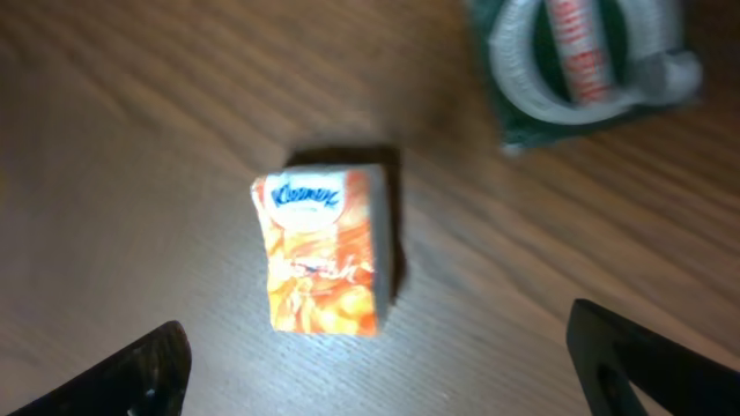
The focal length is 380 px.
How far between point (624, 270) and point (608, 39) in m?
0.096

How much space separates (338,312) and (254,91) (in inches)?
4.41

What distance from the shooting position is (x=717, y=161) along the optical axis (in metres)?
0.147

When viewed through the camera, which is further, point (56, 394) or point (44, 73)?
point (44, 73)

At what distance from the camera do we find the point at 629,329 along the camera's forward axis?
0.074 metres

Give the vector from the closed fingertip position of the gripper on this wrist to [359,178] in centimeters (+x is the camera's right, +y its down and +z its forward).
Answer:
(-0.3, -4.6, 5.8)

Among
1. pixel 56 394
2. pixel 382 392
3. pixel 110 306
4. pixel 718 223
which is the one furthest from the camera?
pixel 110 306

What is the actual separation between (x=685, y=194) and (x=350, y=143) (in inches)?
5.59

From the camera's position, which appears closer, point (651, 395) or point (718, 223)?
point (651, 395)

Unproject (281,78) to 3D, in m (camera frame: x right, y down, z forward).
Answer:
(-0.041, -0.061, 0.178)

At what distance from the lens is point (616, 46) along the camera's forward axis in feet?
0.417

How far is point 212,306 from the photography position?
21.0 centimetres

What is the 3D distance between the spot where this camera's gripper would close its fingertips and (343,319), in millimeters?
69

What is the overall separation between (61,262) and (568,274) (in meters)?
0.283

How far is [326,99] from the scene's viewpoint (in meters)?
0.176

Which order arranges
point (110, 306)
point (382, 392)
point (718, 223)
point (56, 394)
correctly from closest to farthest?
point (56, 394), point (718, 223), point (382, 392), point (110, 306)

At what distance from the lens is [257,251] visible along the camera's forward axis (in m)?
0.198

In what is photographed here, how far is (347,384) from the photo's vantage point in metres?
0.200

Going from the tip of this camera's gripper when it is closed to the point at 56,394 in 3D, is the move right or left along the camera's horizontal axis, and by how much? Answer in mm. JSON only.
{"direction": "left", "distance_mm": 52}

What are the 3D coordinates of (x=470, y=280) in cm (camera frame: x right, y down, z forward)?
(4.9, 3.5, 17.6)

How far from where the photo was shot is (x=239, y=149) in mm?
189

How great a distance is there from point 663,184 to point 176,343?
0.184 m

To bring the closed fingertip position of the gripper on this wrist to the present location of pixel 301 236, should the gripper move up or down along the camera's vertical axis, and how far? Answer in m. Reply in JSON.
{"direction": "up", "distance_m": 0.022}

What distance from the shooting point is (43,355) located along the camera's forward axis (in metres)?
0.245

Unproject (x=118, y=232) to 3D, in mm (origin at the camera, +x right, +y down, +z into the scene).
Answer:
(-143, 15, 214)

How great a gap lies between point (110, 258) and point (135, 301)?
29 millimetres
